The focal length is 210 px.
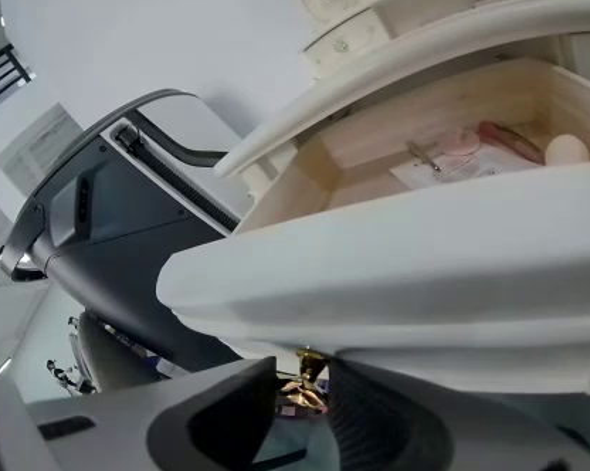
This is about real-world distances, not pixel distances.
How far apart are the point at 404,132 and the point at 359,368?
29.1 cm

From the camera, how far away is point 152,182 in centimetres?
44.2

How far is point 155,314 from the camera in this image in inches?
16.12

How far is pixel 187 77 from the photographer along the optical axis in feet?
2.330

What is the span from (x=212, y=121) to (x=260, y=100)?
19.7cm

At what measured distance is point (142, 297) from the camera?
1.302 feet

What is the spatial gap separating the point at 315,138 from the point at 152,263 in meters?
0.412

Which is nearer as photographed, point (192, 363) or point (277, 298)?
point (277, 298)

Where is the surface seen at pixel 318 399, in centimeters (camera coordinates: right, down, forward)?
(1.2, 8.5, 9.2)

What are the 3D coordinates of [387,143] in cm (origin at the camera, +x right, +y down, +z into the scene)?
(12.9, -13.1, 27.8)

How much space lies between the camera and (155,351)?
43.6cm

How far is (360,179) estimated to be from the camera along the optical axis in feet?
0.937

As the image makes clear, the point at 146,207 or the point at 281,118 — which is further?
the point at 146,207

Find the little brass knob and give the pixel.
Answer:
[301, 392]

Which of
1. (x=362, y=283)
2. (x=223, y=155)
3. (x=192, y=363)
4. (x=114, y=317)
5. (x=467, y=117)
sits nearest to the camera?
(x=362, y=283)

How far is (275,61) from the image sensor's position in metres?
0.556

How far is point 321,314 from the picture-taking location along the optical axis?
9.1cm

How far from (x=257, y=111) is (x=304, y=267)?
0.804 meters
